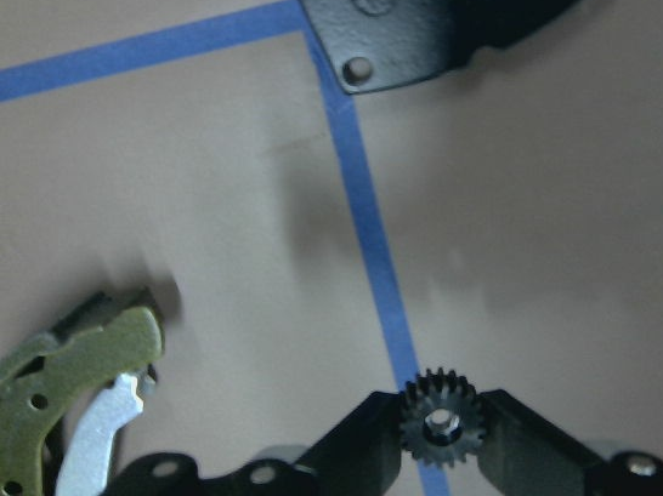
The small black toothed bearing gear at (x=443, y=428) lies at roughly 13.6 cm from the camera.
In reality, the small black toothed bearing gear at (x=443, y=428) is 1.9 cm wide.
